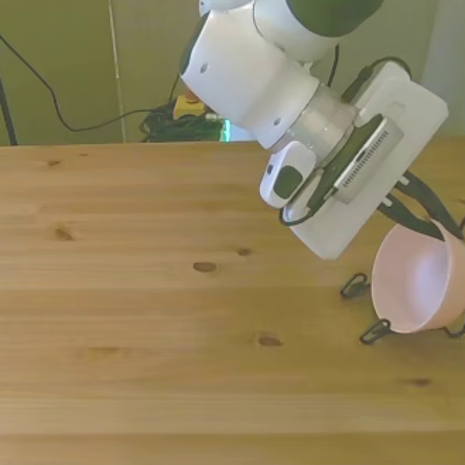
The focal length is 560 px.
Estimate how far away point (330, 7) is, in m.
0.497
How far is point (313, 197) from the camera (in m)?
0.564
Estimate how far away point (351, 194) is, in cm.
56.4
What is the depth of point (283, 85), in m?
0.535
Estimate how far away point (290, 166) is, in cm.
54.6
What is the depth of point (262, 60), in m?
0.533
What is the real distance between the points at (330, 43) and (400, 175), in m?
0.152
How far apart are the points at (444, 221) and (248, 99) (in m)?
0.239
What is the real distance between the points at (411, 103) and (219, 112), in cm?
18.9
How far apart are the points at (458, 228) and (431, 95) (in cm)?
13.8
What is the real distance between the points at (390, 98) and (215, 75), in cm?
17.6
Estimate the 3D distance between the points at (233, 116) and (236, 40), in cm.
7.3
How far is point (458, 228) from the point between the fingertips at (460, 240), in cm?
2.0
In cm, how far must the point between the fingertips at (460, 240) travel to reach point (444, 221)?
3.3
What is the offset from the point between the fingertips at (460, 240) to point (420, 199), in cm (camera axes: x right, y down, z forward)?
-4.7, -4.3, -1.4
